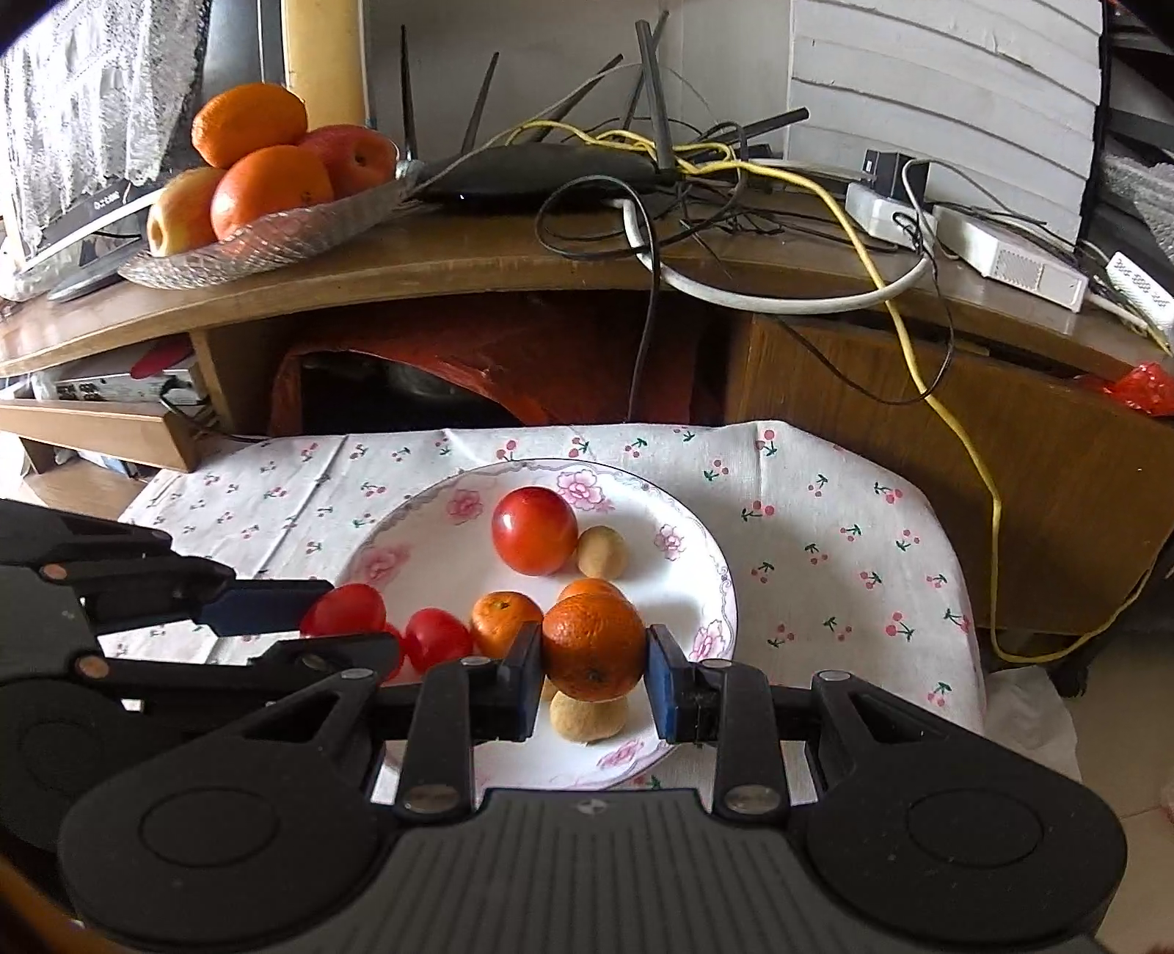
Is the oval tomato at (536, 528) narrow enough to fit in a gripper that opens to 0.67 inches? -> No
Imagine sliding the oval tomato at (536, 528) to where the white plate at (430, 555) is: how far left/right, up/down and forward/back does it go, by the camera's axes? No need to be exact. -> 2 inches to the left, 1 inch down, 1 inch forward
